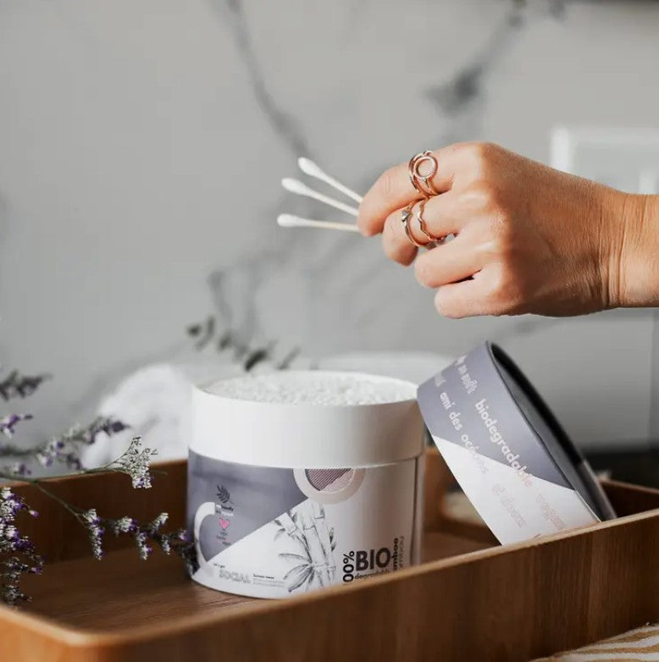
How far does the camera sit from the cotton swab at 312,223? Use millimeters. 694 mm.
